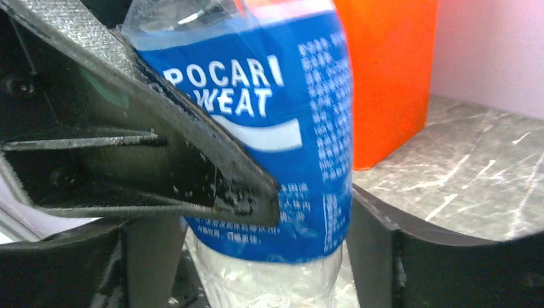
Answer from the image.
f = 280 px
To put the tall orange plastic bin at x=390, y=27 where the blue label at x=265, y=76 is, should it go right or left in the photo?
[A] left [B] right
[A] left
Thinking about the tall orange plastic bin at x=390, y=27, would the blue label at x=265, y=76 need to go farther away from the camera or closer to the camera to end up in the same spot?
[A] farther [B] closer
[A] farther
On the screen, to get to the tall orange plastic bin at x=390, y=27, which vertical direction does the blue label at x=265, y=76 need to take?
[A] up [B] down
[A] up
